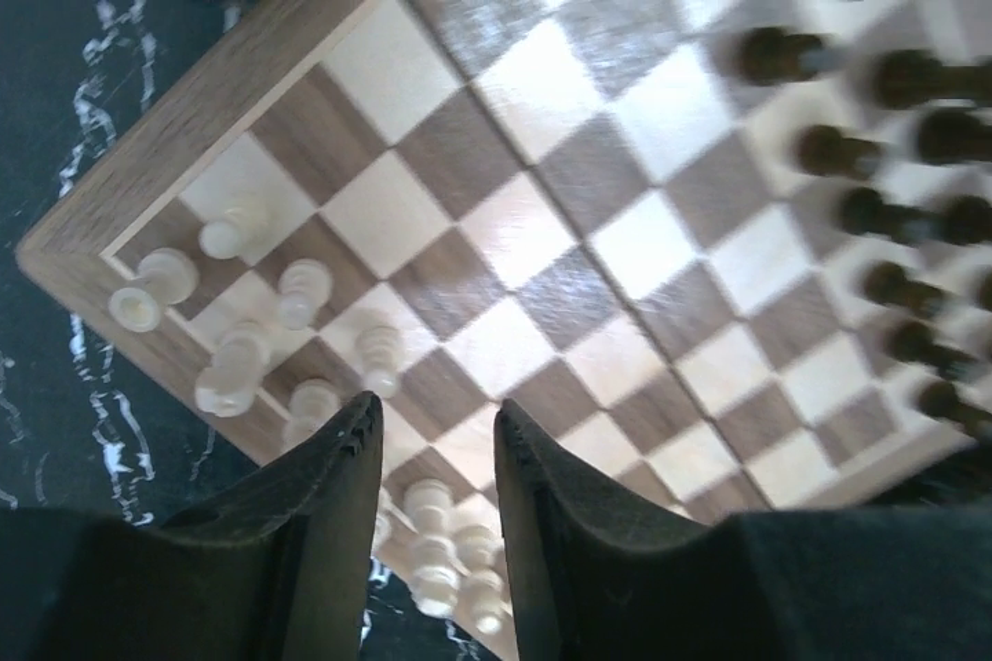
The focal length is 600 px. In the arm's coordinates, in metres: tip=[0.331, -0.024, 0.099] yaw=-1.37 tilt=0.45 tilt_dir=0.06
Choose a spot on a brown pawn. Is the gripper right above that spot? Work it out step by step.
Brown pawn: pixel (887, 288)
Spot straight below the gripper: (426, 315)
Error right in the image ≈ 0.157 m
Error up in the image ≈ 0.009 m
Image right, in the arm's axes = (cos(yaw), sin(yaw)) = (cos(-1.37), sin(-1.37)) = (0.199, -0.980)
Image up, in the arm's axes = (-sin(yaw), cos(yaw)) = (0.980, 0.199)
Move = error right · image right + error up · image up = 0.157 · (0.199, -0.980) + 0.009 · (0.980, 0.199) = (0.040, -0.152) m
Target = tip + move = (0.331, -0.024) + (0.040, -0.152) = (0.371, -0.176) m
Distance to move = √(0.040² + (-0.152)²) = 0.157 m
Lined up (within 0.02 m)? 0.157 ≥ 0.02, so no
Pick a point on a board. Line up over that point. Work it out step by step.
Board: pixel (514, 154)
Spot straight below the gripper: (426, 315)
Error right in the image ≈ 0.027 m
Error up in the image ≈ 0.053 m
Image right, in the arm's axes = (cos(yaw), sin(yaw)) = (cos(-1.37), sin(-1.37)) = (0.199, -0.980)
Image up, in the arm's axes = (-sin(yaw), cos(yaw)) = (0.980, 0.199)
Move = error right · image right + error up · image up = 0.027 · (0.199, -0.980) + 0.053 · (0.980, 0.199) = (0.057, -0.016) m
Target = tip + move = (0.331, -0.024) + (0.057, -0.016) = (0.388, -0.040) m
Distance to move = √(0.057² + (-0.016)²) = 0.059 m
Lined up before the move (within 0.02 m)? 0.059 ≥ 0.02, so no
